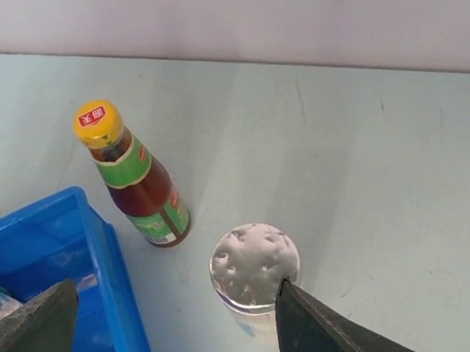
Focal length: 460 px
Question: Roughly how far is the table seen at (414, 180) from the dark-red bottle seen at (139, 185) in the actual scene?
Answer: I'd say 10.4in.

